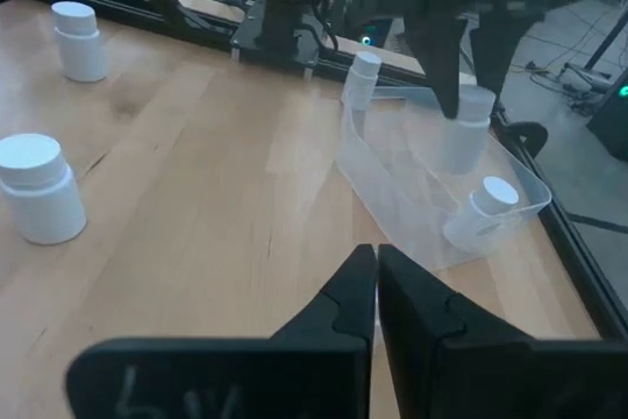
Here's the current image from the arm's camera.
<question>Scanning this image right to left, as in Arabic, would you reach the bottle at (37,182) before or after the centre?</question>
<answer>after</answer>
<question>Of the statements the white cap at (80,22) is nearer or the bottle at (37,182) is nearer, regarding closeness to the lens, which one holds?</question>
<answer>the bottle is nearer</answer>
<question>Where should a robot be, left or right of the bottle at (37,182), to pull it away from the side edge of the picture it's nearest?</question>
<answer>right</answer>
